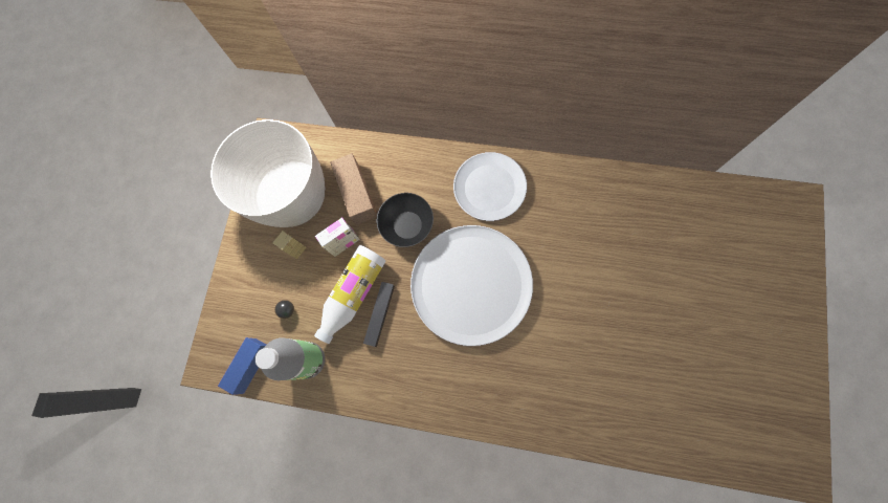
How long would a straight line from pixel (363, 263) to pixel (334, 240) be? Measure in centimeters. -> 6.7
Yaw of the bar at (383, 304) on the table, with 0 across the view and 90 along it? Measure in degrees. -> 75
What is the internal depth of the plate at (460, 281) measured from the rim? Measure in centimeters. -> 1.2
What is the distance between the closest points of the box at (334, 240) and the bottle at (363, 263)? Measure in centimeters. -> 2.2
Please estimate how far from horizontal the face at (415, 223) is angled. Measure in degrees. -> 1
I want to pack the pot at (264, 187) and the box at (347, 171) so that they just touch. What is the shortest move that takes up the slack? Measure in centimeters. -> 1.9
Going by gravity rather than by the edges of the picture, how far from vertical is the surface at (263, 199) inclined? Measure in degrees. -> 89
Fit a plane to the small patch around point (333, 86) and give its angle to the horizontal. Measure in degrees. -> 90
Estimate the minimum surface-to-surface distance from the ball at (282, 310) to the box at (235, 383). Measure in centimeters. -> 5.5
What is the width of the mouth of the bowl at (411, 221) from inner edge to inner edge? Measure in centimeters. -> 10.4
